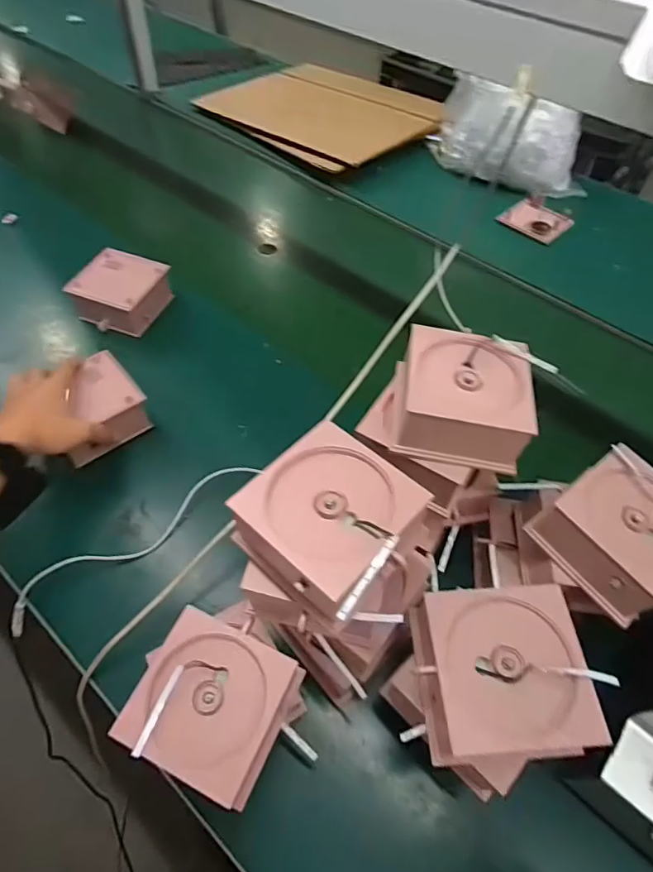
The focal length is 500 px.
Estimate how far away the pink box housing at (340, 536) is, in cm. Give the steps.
Opposite edges: (239, 489), (382, 597)
Real size ~ 12.9 cm
Size in pixels = sqrt((382 - 239)**2 + (597 - 489)**2) = 179 px
Depth = focal length * real size / size in pixels = 500 * 12.9 / 179 = 36.0 cm
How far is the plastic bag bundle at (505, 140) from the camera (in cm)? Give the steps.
Opposite edges: (428, 137), (580, 136)
Real size ~ 30.0 cm
Size in pixels = sqrt((580 - 428)**2 + (137 - 136)**2) = 152 px
Depth = focal length * real size / size in pixels = 500 * 30.0 / 152 = 98.7 cm
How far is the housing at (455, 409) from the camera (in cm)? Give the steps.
Opposite edges: (394, 389), (537, 417)
Real size ~ 12.8 cm
Size in pixels = sqrt((537 - 394)**2 + (417 - 389)**2) = 146 px
Depth = focal length * real size / size in pixels = 500 * 12.8 / 146 = 43.8 cm
